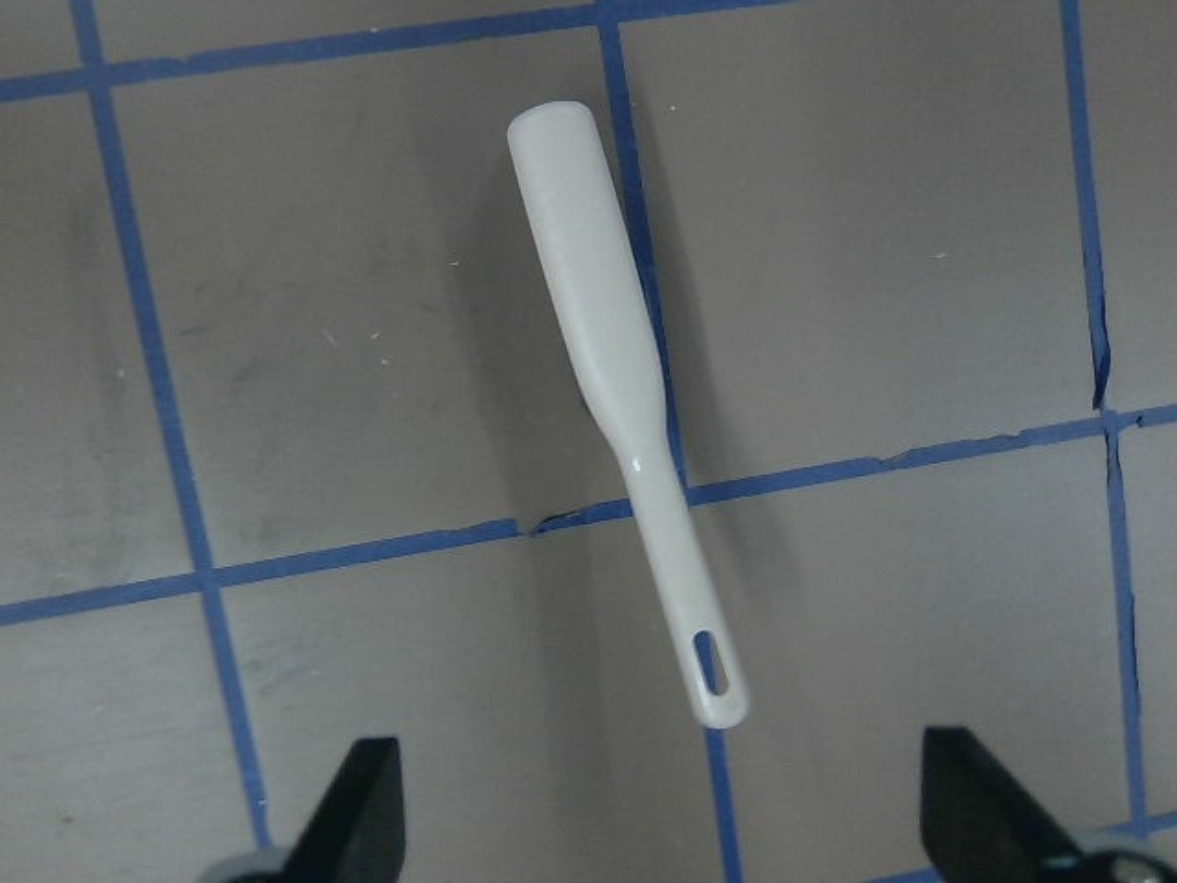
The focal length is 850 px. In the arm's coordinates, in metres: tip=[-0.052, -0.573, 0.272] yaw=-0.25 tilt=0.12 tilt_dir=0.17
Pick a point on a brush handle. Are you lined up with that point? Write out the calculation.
Brush handle: pixel (578, 229)
Going straight down, the gripper lands at: (561, 531)
Error right in the picture: about 0.008 m
Error up in the picture: about 0.139 m
Picture right, in the arm's axes = (cos(yaw), sin(yaw)) = (cos(-0.25), sin(-0.25)) = (0.969, -0.247)
Picture up, in the arm's axes = (-sin(yaw), cos(yaw)) = (0.247, 0.969)
Move = error right * picture right + error up * picture up = 0.008 * (0.969, -0.247) + 0.139 * (0.247, 0.969) = (0.042, 0.133) m
Goal = tip + move = (-0.052, -0.573) + (0.042, 0.133) = (-0.010, -0.440) m
Length of the move = sqrt(0.042^2 + 0.133^2) = 0.139 m
Lined up (within 0.02 m)? 0.139 >= 0.02, so no
